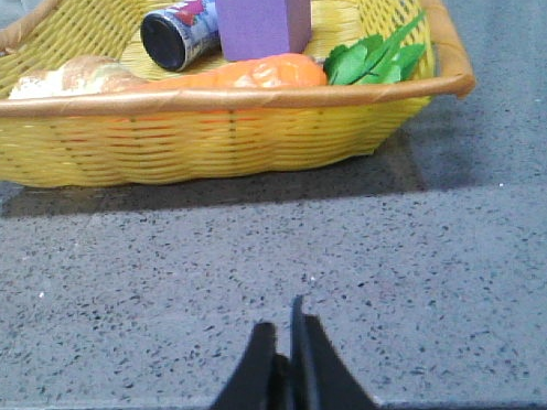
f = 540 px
Taking depth into account, the purple block at x=264, y=9 and the yellow basket at x=205, y=138 are 196mm apart.
Seen from the camera, the dark bottle at x=175, y=36 lies at a depth of 429mm.
The real-world distance between the carrot at x=244, y=75 and the dark bottle at x=175, y=36 is approximately 189mm.
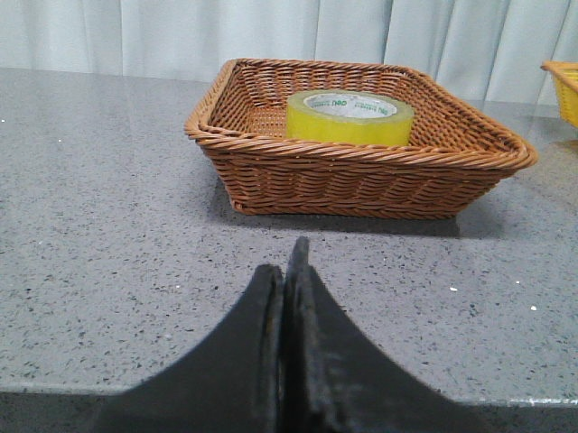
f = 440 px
Taking depth into account, the brown wicker basket at x=271, y=172 and the point at x=145, y=192 are 117mm apart.
Seen from the camera, the brown wicker basket at x=271, y=172 lies at a depth of 290mm.
The real-world distance between the point at x=240, y=355 and the point at x=320, y=291 is approximately 30mm.
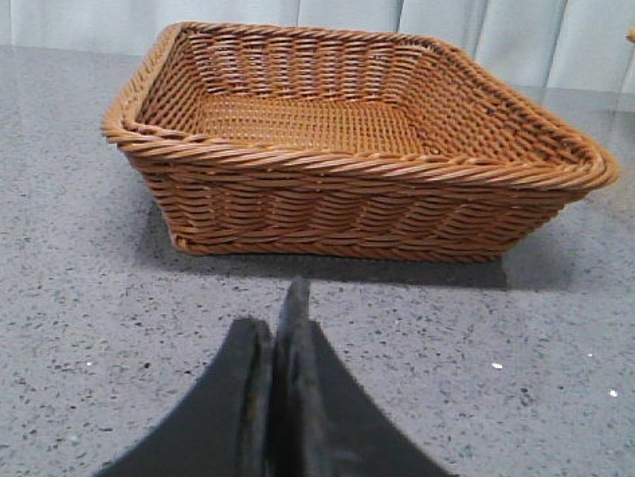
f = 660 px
Taking depth into account, the point at x=258, y=40 and the point at x=338, y=335 are 365mm apart.
Seen from the camera, the point at x=312, y=438 lies at a depth of 79mm.
The real-world distance between the point at x=463, y=26 and the point at x=312, y=438 is approximately 747mm.
